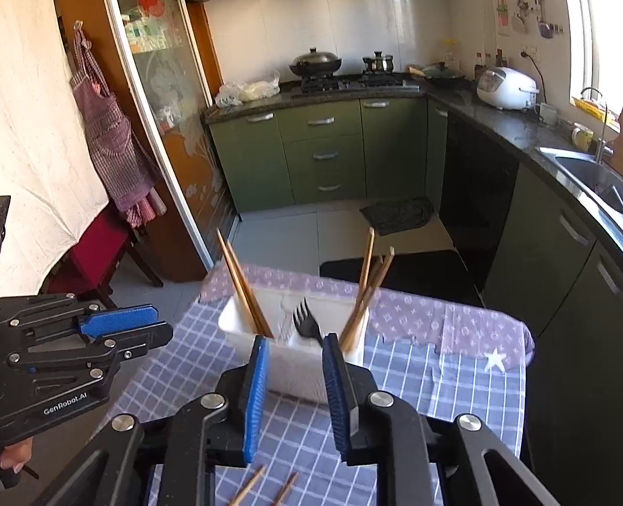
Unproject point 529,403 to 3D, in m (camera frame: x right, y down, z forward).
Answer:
(0.753, 0.484, 0.690)

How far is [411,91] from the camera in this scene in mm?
1390

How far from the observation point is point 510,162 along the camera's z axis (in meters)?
0.79

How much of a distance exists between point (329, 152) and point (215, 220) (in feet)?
2.52

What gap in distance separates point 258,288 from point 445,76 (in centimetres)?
177.3

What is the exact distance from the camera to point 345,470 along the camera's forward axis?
275mm

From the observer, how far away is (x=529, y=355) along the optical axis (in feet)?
1.32

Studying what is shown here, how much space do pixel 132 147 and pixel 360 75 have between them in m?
1.49

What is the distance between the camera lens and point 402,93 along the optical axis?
1.40 metres

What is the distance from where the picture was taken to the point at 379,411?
7.1 centimetres

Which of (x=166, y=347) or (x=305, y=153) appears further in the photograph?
(x=305, y=153)

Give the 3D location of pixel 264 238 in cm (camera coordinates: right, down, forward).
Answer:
(-29.6, -9.3, 183.6)

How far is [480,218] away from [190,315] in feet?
3.83

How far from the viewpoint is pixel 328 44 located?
163.4cm

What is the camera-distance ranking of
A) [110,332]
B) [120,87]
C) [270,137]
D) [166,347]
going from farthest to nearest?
1. [270,137]
2. [120,87]
3. [166,347]
4. [110,332]

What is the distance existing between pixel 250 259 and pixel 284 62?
53.92 inches

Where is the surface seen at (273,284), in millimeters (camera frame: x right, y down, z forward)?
(-68, 57, 530)

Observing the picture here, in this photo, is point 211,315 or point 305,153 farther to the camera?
point 305,153

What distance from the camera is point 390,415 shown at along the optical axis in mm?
69

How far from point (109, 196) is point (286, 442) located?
4.128 feet

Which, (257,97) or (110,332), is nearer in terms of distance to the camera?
(110,332)

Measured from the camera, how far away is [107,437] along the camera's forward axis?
2.00 inches

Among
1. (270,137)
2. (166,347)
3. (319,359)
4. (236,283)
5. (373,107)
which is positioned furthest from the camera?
(270,137)
